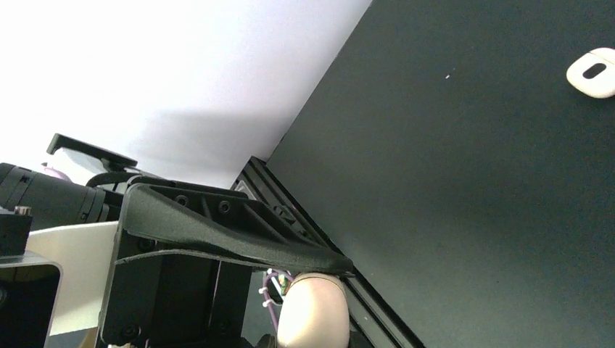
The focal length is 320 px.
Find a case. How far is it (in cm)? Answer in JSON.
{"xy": [313, 312], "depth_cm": 10.3}
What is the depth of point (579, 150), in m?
0.327
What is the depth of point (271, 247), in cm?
12.3
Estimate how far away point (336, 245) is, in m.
0.506
